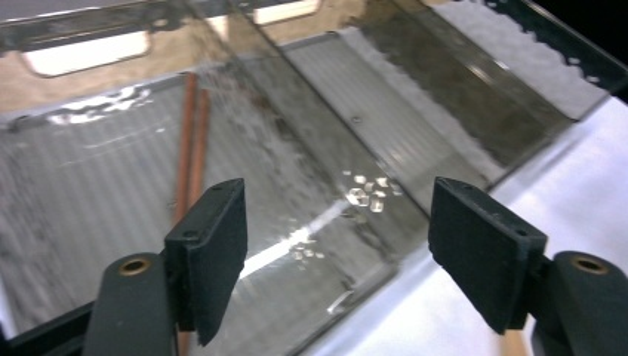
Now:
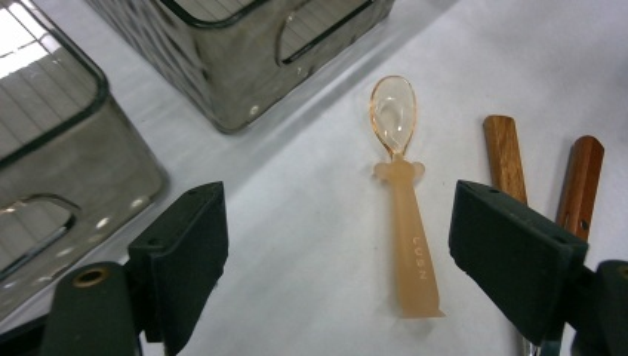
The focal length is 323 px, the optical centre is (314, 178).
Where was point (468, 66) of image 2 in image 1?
[547, 234]
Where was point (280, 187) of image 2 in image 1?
[423, 311]
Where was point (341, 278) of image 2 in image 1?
out of view
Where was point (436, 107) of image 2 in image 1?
hidden
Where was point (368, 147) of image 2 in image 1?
hidden
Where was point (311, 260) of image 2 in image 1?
out of view
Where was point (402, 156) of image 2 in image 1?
hidden
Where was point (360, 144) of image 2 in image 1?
hidden
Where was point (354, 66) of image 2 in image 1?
hidden
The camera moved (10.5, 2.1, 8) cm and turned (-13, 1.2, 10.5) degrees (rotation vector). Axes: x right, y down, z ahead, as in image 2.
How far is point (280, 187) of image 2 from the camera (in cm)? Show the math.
Match in image 1: (423, 311)
Lens distortion: small
Corrected for the turn = (423, 311) rotated by (13, -1.2, -10.5) degrees = (424, 212)
Disparity in x = 424 - 280 = 144 px
Pixels from centre = 424 - 314 = 110 px
Depth = (focal length * move right - pixels from centre * move ahead) / disparity = (323 * 10.5 - 110 * 8) / 144 = (3391.5 - 880) / 144 = 2511.5 / 144 = 17.4 cm
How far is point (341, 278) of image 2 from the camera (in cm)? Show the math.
Match in image 1: out of view, so can't triangulate
Estimated depth ≈ 15.7 cm
